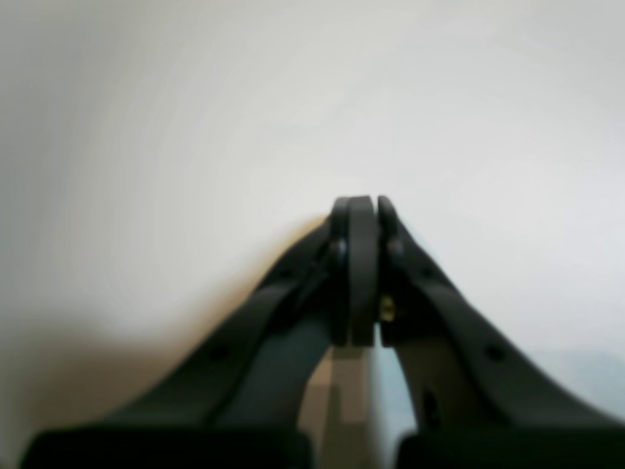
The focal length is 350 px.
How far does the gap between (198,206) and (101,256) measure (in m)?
0.041

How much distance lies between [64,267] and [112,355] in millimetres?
39

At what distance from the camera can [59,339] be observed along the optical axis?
0.145m

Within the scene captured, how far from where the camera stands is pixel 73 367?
143mm

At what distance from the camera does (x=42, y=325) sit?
148mm

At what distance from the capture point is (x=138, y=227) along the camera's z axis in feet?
0.462

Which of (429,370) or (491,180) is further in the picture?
(491,180)

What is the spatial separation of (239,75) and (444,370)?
125 millimetres

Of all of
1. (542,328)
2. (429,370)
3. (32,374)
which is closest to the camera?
(429,370)

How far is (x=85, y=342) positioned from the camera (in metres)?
0.142

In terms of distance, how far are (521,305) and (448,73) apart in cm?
8.4

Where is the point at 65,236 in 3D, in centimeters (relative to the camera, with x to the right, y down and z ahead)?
(-9.3, 0.1, 14.8)

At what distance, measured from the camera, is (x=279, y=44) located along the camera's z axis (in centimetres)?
13.7

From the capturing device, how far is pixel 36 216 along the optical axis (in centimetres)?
15.2

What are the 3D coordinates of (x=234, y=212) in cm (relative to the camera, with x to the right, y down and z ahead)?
(-2.7, -0.8, 13.4)

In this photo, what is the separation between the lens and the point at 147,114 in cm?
14.4

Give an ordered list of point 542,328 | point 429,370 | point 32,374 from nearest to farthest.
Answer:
point 429,370 → point 542,328 → point 32,374

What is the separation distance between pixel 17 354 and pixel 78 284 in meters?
0.038

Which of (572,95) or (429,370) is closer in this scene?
(429,370)

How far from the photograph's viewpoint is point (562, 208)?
4.20 inches

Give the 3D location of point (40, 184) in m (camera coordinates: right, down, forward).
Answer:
(-0.105, -0.020, 0.153)

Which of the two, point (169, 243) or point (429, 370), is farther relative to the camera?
point (169, 243)
